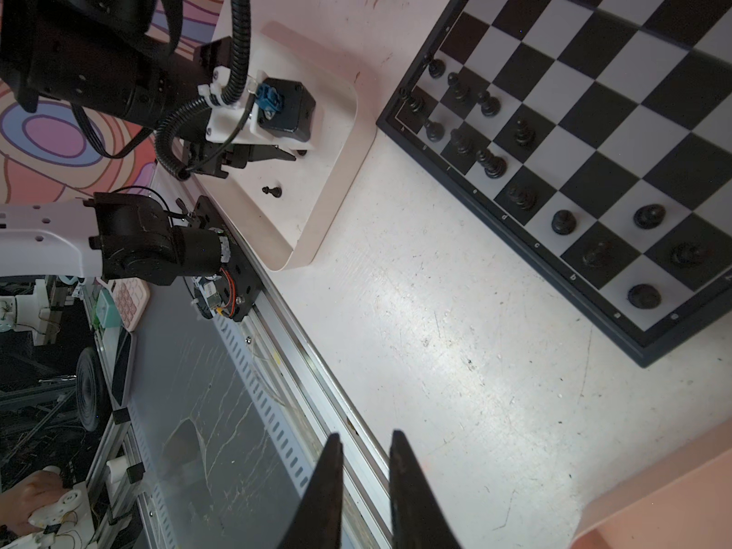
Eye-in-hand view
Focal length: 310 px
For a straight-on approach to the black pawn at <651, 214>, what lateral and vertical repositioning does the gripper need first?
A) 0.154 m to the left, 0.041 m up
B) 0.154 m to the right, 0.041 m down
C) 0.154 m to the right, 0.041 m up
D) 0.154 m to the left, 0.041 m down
C) 0.154 m to the right, 0.041 m up
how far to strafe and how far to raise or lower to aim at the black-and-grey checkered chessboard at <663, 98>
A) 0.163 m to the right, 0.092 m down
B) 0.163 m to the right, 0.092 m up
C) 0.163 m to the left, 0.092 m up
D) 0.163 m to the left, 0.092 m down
B) 0.163 m to the right, 0.092 m up
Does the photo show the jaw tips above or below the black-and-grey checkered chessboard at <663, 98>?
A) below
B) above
A) below
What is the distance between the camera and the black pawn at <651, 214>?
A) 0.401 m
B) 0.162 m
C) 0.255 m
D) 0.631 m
B) 0.162 m
